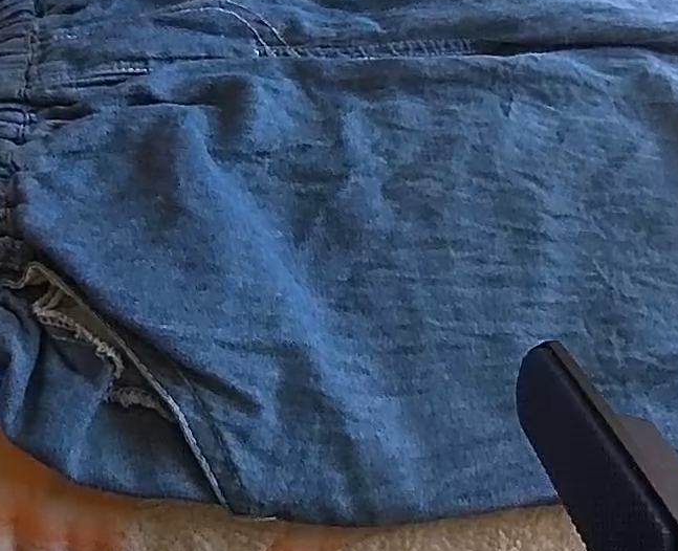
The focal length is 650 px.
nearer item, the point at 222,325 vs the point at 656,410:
the point at 222,325
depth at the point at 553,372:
10 centimetres
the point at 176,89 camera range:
22 centimetres
